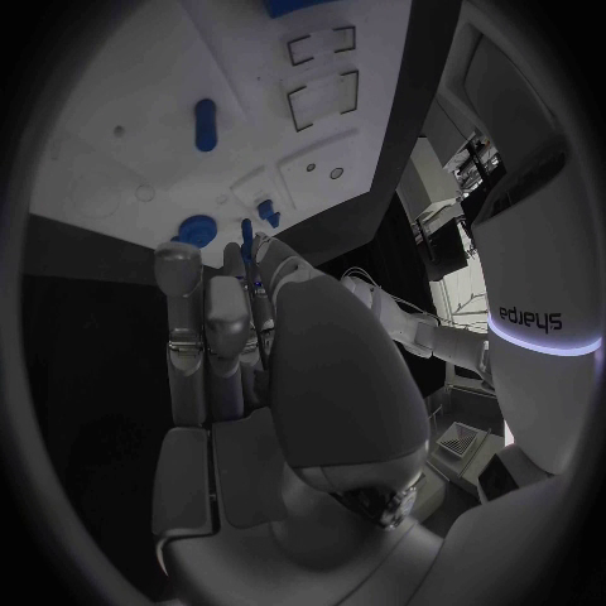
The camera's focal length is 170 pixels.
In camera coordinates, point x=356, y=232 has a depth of 0.532 m.
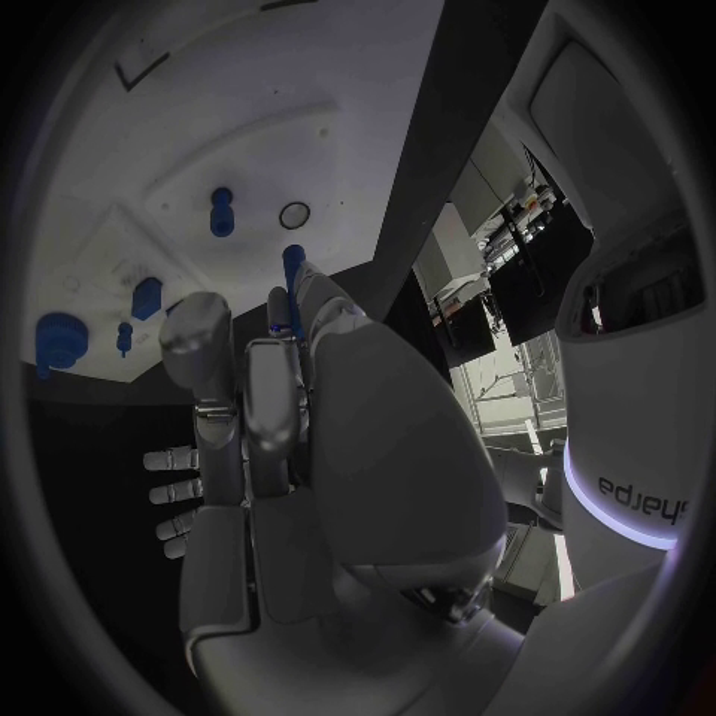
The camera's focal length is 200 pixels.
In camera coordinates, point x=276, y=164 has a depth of 0.086 m.
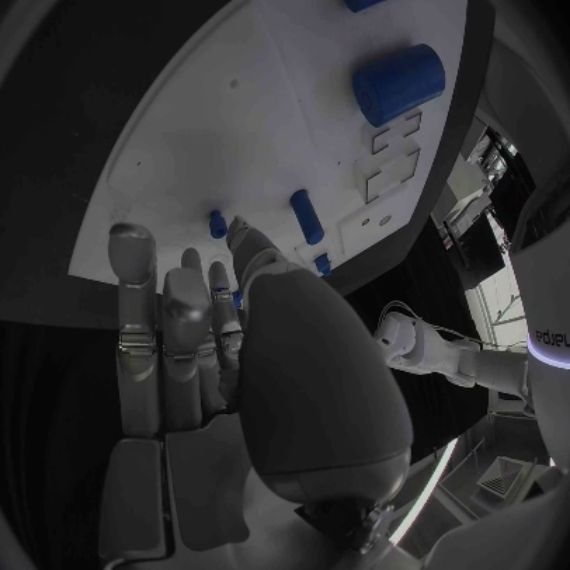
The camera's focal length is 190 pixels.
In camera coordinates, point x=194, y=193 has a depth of 0.111 m.
